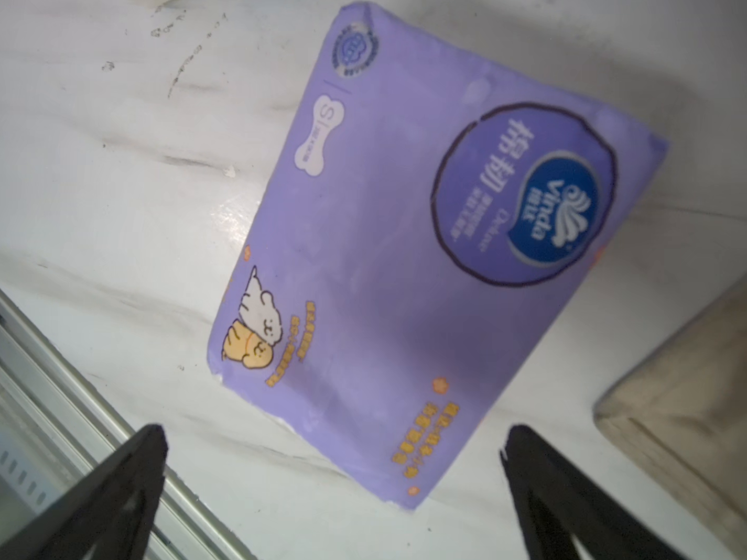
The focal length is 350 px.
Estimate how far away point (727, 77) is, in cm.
12.4
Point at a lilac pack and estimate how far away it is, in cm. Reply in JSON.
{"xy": [458, 181], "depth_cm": 9.9}
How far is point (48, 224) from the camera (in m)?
0.219
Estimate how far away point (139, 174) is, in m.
0.195
